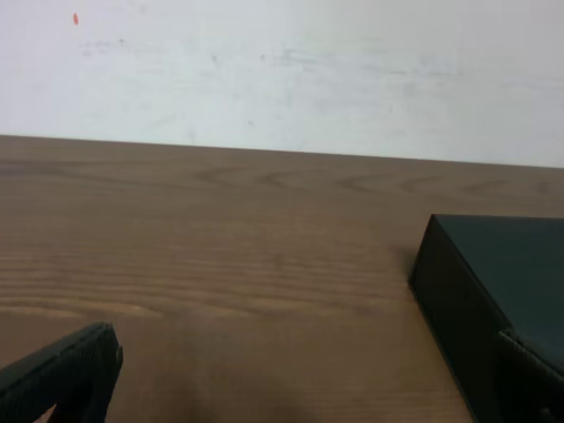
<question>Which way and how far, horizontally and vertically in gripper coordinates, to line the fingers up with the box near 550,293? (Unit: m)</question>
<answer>Move the gripper 0.166 meters right and 0.090 meters down.</answer>
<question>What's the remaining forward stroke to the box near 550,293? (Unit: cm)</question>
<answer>About 13.7 centimeters along the axis.</answer>
